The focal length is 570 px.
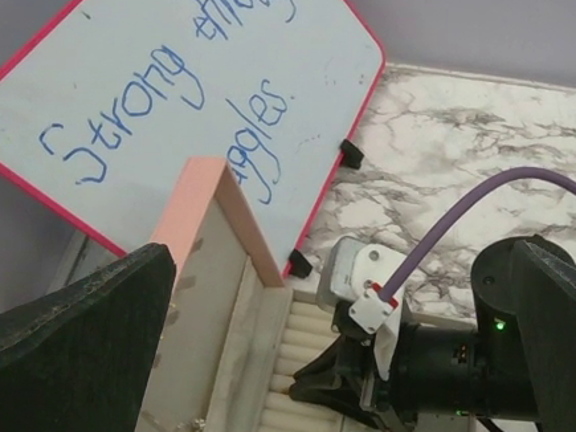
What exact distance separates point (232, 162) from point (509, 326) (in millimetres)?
327

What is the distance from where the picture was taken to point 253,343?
47.6cm

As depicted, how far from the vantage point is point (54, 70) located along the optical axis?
1.481 ft

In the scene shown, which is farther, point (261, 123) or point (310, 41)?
point (310, 41)

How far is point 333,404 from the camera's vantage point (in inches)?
17.31

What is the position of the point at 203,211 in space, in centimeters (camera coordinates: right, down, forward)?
(-4.9, -0.3, 35.3)

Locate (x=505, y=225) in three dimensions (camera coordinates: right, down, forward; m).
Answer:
(0.247, 0.012, 0.629)

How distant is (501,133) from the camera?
70.5 centimetres

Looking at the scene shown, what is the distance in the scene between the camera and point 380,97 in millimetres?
744

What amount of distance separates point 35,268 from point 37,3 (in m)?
0.26

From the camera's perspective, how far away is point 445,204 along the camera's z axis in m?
0.65

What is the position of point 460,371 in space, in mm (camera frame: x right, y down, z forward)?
(107, 96, 348)

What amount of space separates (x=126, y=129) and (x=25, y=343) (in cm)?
41.6

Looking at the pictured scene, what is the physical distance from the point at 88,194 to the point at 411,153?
384 millimetres

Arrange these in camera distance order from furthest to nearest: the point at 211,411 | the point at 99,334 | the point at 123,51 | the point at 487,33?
the point at 487,33, the point at 123,51, the point at 211,411, the point at 99,334

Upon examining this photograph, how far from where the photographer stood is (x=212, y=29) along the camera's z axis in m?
0.55

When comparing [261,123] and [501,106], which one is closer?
[261,123]

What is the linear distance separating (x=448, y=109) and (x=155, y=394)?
53.4 cm

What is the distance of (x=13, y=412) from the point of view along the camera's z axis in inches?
3.49

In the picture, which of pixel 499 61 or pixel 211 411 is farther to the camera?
pixel 499 61

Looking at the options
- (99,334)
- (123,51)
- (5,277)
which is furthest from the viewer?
(5,277)

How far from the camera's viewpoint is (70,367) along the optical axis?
103 millimetres

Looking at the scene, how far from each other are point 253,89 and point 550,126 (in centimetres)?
39.9
